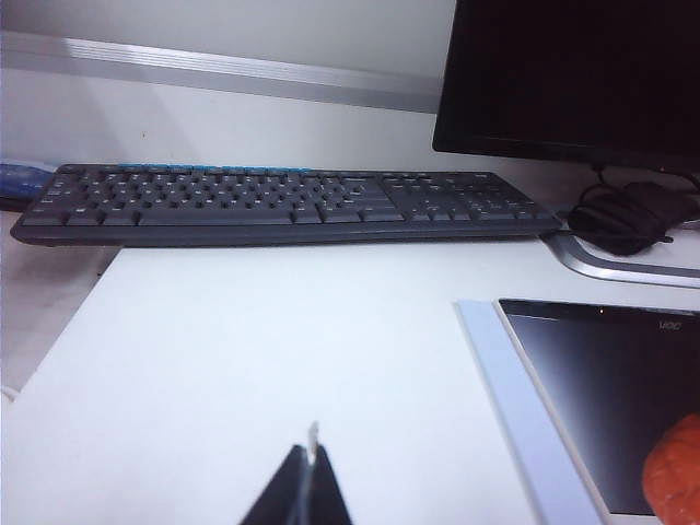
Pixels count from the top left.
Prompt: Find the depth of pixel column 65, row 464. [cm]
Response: The range from the camera to pixel column 65, row 464 is 21.0 cm.

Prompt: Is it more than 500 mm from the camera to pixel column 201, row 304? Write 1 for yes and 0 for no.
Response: 0

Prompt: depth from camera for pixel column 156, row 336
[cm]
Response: The distance between the lens and pixel column 156, row 336 is 28.7 cm.

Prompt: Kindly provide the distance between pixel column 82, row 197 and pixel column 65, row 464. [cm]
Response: Pixel column 82, row 197 and pixel column 65, row 464 are 24.7 cm apart.

